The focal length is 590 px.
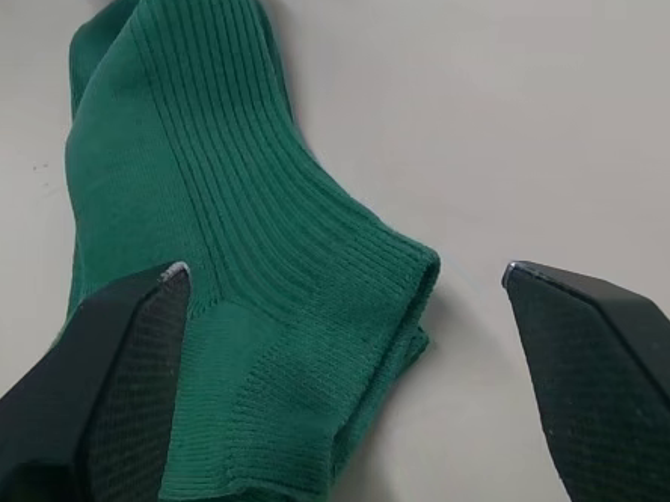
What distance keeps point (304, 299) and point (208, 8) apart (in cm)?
10.6

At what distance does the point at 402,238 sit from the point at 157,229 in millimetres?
70

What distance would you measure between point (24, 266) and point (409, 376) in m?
0.127

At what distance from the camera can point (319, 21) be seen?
0.224 m

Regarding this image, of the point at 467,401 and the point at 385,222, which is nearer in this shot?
the point at 467,401

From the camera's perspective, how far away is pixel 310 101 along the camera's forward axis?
0.659 feet

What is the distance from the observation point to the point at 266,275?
15.4 centimetres

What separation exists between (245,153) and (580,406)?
4.90 inches

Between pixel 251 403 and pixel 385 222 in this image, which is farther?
pixel 385 222

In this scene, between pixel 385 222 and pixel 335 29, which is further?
pixel 335 29

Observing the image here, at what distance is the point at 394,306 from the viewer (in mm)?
142

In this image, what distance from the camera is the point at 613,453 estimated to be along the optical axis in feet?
0.239

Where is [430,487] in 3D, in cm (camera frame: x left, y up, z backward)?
(-2.0, -4.9, -12.7)

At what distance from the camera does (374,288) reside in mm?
146

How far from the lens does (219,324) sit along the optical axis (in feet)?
0.487

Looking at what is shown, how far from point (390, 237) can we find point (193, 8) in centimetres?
10.3

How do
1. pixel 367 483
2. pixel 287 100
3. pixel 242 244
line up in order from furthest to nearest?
pixel 287 100, pixel 242 244, pixel 367 483

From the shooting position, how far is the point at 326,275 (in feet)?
0.493

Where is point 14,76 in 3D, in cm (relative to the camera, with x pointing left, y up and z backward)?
(14.0, 7.6, -24.5)

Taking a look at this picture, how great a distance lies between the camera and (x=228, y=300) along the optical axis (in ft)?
0.498

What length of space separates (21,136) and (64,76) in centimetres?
3.4

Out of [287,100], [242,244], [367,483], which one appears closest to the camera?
[367,483]

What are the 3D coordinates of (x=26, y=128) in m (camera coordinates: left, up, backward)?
(0.122, 0.048, -0.223)
